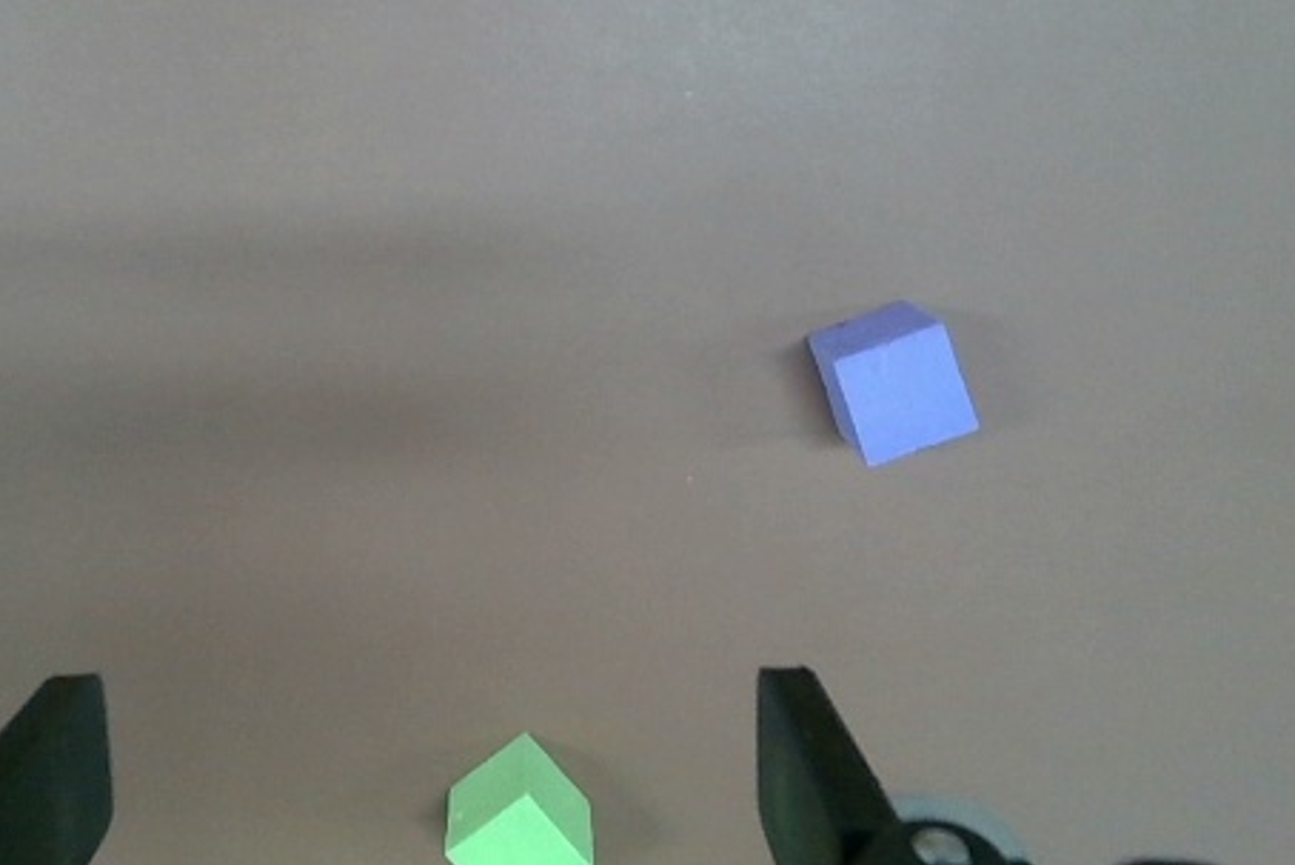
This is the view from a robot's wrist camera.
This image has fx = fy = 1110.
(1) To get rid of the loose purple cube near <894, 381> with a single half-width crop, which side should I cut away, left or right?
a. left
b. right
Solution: b.
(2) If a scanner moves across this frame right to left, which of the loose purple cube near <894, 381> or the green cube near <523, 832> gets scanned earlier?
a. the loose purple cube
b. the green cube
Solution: a.
